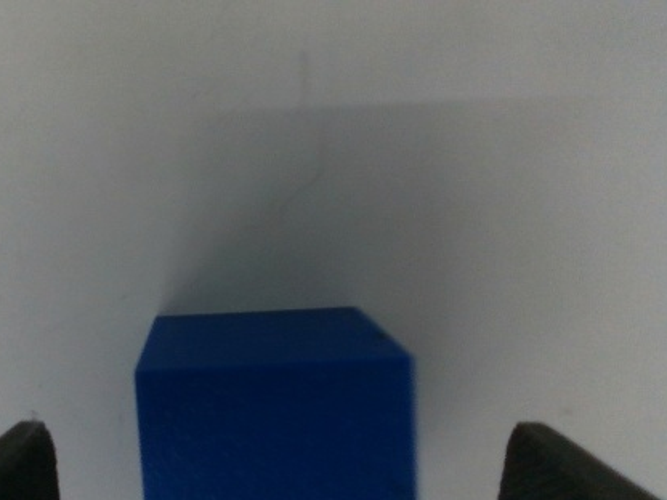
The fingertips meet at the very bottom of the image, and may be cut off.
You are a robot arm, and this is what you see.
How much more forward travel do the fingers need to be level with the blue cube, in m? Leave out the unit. 0.013
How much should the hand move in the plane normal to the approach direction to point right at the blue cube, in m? left: 0.000, up: 0.009
